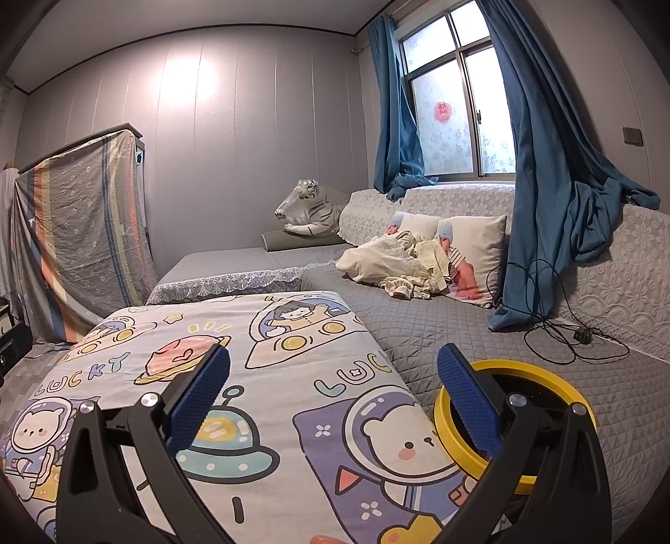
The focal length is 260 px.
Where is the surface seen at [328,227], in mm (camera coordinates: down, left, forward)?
(-402, 58, 2298)

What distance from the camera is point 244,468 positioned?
0.621ft

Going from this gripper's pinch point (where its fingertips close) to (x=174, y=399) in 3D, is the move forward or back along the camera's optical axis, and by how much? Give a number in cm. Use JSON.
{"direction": "back", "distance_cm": 6.3}

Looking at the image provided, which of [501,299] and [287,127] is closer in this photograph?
[501,299]

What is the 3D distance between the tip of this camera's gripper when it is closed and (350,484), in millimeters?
165

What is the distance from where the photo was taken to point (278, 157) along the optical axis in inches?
87.93

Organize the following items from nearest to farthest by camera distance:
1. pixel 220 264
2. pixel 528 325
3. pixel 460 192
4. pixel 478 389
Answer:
1. pixel 478 389
2. pixel 528 325
3. pixel 460 192
4. pixel 220 264

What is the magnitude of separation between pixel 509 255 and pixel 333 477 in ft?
3.17

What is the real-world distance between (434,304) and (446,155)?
56.19 inches

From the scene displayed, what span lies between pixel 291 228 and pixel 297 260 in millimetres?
556

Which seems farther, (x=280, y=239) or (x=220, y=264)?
(x=280, y=239)

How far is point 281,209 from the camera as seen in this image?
6.916 ft

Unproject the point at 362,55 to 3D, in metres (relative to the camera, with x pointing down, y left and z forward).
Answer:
(-2.483, -0.314, 2.149)

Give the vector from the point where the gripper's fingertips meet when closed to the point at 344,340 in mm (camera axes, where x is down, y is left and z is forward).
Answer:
(86, -15, 323)

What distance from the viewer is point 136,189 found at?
1.49 m

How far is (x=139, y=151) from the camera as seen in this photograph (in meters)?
1.54

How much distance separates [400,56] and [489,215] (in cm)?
195.4

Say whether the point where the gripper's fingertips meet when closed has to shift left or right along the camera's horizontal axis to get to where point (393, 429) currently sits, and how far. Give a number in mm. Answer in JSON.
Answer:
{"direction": "right", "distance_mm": 65}

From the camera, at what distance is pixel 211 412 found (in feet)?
0.89

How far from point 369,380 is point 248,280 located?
3.986 ft

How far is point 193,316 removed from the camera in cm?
55.1

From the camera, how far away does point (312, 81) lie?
2141 mm

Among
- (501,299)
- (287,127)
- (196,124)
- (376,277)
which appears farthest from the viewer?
(287,127)

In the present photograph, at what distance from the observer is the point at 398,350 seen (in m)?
0.67

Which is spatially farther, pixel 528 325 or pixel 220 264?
pixel 220 264

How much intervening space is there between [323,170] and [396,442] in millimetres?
2509

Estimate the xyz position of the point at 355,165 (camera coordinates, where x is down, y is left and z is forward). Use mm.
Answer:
(-1119, -213, 2537)
